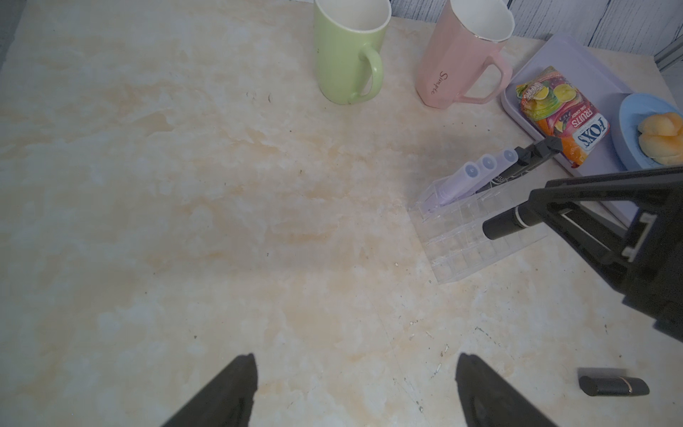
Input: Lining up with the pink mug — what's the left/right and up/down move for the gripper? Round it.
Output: 12 centimetres right; 13 centimetres up
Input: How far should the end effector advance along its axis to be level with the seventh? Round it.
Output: Around 12 centimetres
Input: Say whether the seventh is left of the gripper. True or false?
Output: False
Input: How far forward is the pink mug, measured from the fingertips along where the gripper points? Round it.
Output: Around 26 centimetres
